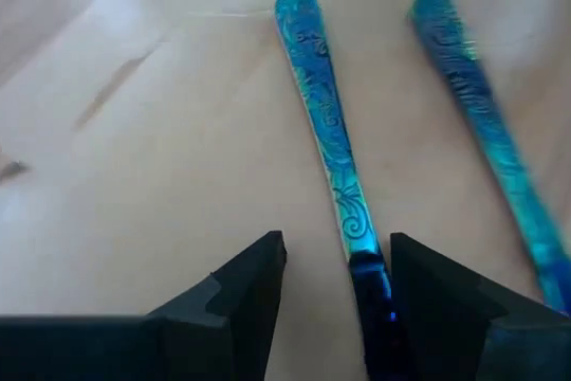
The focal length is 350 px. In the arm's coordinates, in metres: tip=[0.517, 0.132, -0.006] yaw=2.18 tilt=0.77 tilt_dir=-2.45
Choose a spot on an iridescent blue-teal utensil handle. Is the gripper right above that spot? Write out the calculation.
Iridescent blue-teal utensil handle: pixel (332, 181)
Where the gripper would land: (337, 246)
Error right in the image: about -0.001 m
Error up in the image: about 0.019 m
Image right, in the arm's axes = (cos(yaw), sin(yaw)) = (cos(2.18), sin(2.18)) = (-0.572, 0.820)
Image up, in the arm's axes = (-sin(yaw), cos(yaw)) = (-0.820, -0.572)
Move = error right * image right + error up * image up = -0.001 * (-0.572, 0.820) + 0.019 * (-0.820, -0.572) = (-0.015, -0.012) m
New position = tip + move = (0.517, 0.132) + (-0.015, -0.012) = (0.502, 0.120) m
Distance to move = sqrt((-0.015)^2 + (-0.012)^2) = 0.019 m
Lined up (within 0.02 m)? 0.019 < 0.02, so yes
